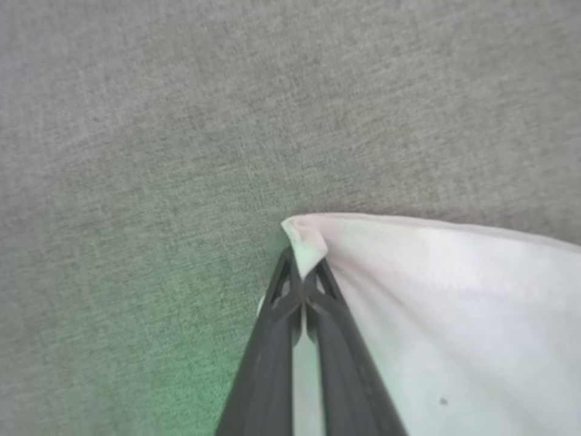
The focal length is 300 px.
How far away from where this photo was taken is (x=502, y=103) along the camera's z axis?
0.106m

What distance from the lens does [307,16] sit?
0.107m

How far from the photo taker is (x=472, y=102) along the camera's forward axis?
0.349 ft

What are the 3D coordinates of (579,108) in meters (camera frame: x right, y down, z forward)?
(0.112, -0.043, 0.105)

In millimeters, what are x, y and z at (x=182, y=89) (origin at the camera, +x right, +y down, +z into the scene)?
(-41, -48, 111)

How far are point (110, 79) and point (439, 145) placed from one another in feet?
0.419

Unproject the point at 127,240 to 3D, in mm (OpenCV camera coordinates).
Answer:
(-63, 8, 116)

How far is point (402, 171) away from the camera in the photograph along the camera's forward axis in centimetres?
10.9

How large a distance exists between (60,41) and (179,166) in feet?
0.228

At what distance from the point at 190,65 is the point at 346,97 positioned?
6.0 centimetres

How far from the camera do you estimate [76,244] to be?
4.63 inches

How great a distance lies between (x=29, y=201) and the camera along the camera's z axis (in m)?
0.118

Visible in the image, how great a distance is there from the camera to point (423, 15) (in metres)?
0.105

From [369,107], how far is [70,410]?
0.565ft

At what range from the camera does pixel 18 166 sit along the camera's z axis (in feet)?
0.385

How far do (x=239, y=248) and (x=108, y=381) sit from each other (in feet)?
0.254

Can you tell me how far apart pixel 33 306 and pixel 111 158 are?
2.70 inches

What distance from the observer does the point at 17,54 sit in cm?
11.5
